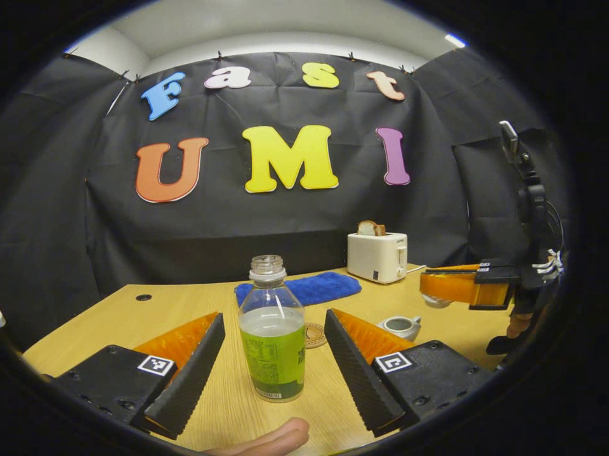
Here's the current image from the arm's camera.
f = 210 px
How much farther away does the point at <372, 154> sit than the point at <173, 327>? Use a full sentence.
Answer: The depth of the point at <372, 154> minus the depth of the point at <173, 327> comes out to 17.7 inches.
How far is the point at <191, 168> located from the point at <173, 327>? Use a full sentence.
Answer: A string stretched from the point at <191, 168> to the point at <173, 327> would measure 22.0 inches.
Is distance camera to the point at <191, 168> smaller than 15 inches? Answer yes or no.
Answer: No
